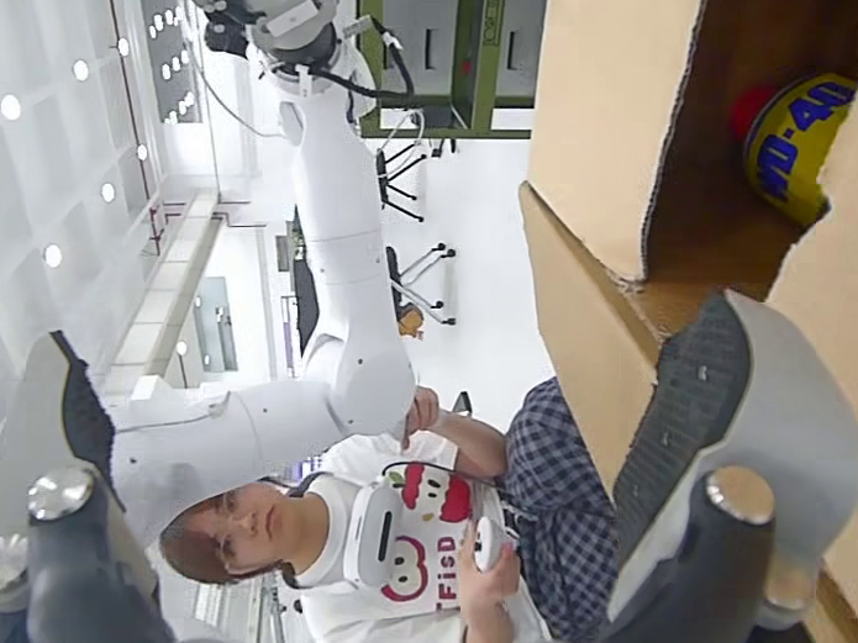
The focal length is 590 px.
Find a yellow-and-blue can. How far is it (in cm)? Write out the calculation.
Position in the image: (798, 146)
Endpoints: (769, 205), (799, 80)
Span in the image = √((799 − 769)² + (205 − 80)²) = 129 px
Physical span ≈ 5.7 cm
Distance = focal length × physical span / span in the image = 590 × 5.7 / 129 = 26.1 cm
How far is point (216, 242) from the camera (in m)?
6.408
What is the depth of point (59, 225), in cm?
551.0
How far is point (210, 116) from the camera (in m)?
6.213
